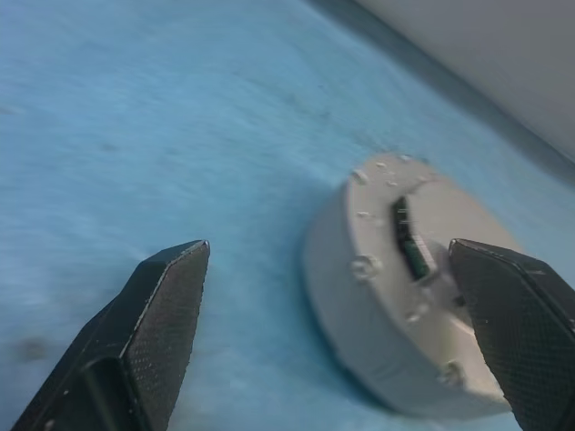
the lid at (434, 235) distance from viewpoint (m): 0.109
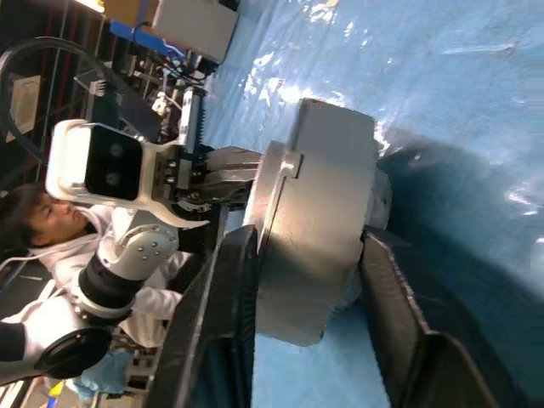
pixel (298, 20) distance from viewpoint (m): 0.337
